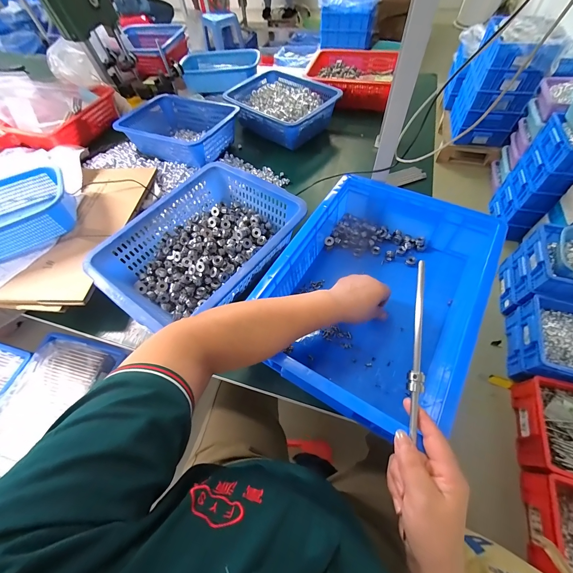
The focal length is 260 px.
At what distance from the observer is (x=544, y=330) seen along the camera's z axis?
1.03 metres

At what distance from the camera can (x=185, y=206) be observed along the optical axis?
1.931ft

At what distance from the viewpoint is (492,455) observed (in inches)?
39.01

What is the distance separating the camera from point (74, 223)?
58.5cm

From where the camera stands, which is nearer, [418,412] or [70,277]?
[418,412]

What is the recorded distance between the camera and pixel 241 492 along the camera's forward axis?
0.777ft

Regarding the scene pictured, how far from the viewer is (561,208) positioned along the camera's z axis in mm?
1230

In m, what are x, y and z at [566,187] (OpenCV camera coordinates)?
(1.300, -0.458, 1.224)

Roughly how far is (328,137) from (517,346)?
3.791ft

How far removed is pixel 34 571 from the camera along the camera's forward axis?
127mm

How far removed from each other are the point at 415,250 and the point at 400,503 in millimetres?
447

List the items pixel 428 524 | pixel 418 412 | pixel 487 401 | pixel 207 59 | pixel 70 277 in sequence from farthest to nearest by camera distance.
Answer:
pixel 487 401, pixel 207 59, pixel 70 277, pixel 418 412, pixel 428 524

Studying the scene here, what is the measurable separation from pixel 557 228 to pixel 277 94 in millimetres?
1304

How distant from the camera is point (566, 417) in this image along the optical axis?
92.4 cm

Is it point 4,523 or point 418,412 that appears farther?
point 418,412

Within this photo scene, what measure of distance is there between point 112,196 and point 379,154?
607 mm

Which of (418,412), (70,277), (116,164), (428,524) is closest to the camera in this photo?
(428,524)

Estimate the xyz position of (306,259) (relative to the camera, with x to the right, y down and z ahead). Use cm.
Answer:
(3.9, -5.3, 52.4)

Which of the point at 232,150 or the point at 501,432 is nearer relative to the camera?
the point at 232,150

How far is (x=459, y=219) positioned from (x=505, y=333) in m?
1.05

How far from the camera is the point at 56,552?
13.5 centimetres

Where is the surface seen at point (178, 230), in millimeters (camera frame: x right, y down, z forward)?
(-236, -122, 577)

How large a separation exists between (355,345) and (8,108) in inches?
45.43
